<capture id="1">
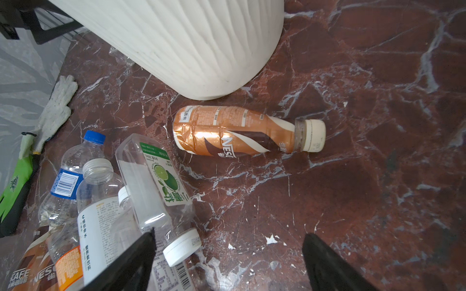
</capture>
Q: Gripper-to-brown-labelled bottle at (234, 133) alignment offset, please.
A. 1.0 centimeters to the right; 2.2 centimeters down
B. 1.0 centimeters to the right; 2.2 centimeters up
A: B. 1.0 centimeters to the right; 2.2 centimeters up
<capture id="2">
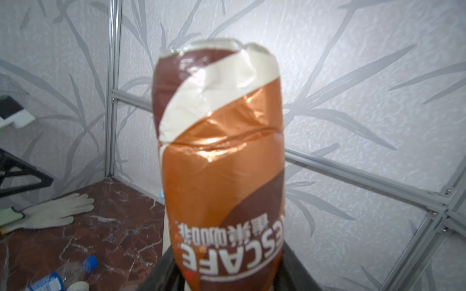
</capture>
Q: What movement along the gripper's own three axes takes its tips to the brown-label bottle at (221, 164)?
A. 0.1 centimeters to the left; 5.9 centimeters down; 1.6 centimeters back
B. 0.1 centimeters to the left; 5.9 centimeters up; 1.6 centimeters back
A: B. 0.1 centimeters to the left; 5.9 centimeters up; 1.6 centimeters back
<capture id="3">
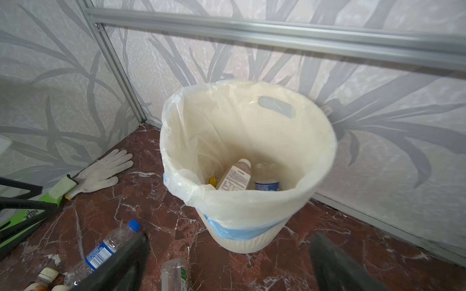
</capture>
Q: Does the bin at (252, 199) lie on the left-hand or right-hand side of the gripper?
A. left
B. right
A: B. right
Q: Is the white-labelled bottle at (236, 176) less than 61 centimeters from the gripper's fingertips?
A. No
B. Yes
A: B. Yes
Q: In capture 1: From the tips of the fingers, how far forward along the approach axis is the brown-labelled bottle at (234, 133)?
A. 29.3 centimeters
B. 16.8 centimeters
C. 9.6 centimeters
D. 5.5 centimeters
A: C. 9.6 centimeters
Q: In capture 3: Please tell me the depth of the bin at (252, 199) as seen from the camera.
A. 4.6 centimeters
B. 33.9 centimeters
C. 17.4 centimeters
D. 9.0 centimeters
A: C. 17.4 centimeters
